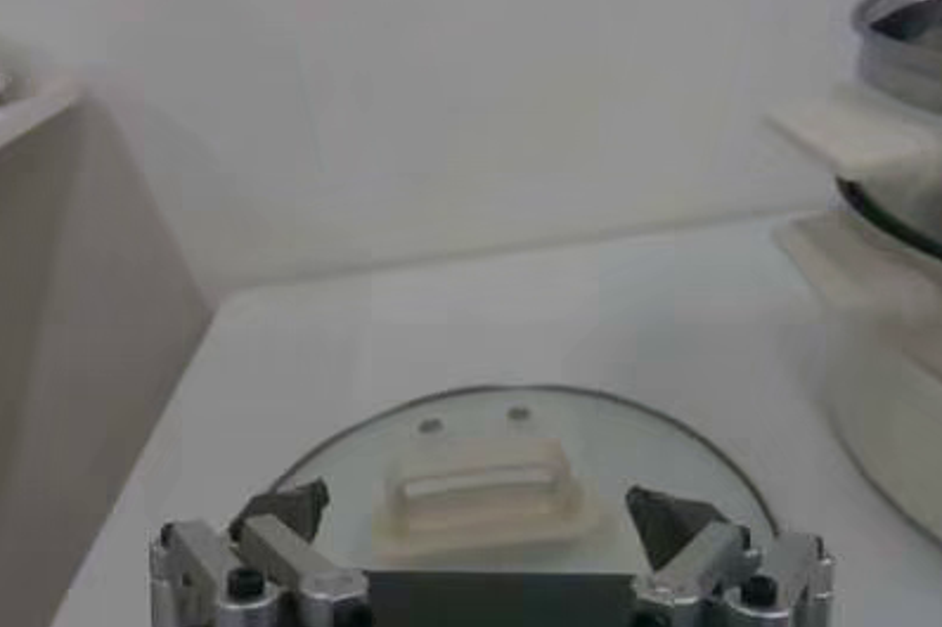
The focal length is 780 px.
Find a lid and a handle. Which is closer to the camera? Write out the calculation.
Lid: pixel (481, 479), depth ~ 38.8 cm
Handle: pixel (876, 140), depth ~ 28.2 cm
Depths: 28.2 < 38.8
Closer: handle
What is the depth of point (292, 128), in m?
0.65
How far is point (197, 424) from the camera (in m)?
0.53
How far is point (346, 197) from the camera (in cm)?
67.4
